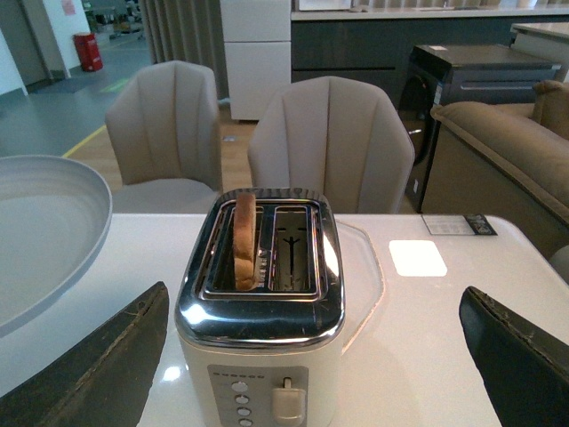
The toaster at pixel 263,347 within 300mm of the fingers' ends? True or false?
true
Give the horizontal offset in the image from the fingertips to the bread at pixel 245,238. Report lengths in millimetres. A rough figure will do.
left 44mm
How far in front of the end effector tip, along its axis, is the plate at pixel 44,231 in millimetres? A rough figure will do.
172mm
